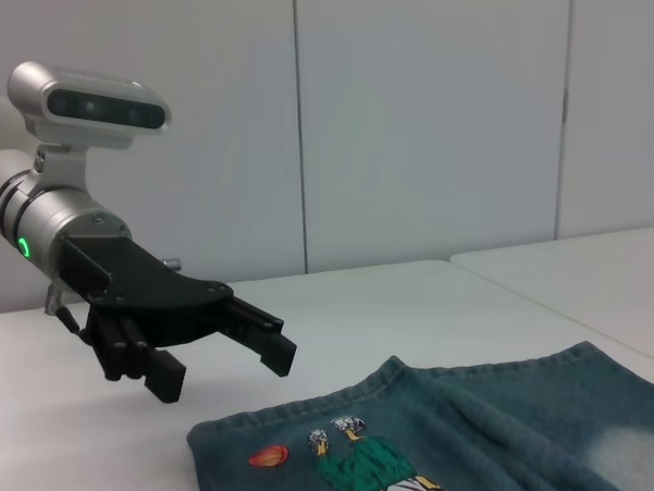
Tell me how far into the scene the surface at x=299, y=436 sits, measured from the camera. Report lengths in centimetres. 47.0 centimetres
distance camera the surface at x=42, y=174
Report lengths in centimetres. 45.3 centimetres
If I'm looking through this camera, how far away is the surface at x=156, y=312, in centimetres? 39.1 centimetres
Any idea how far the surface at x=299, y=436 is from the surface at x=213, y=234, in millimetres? 417 millimetres
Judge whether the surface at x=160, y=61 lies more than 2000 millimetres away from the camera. No
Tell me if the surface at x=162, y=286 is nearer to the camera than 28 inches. Yes
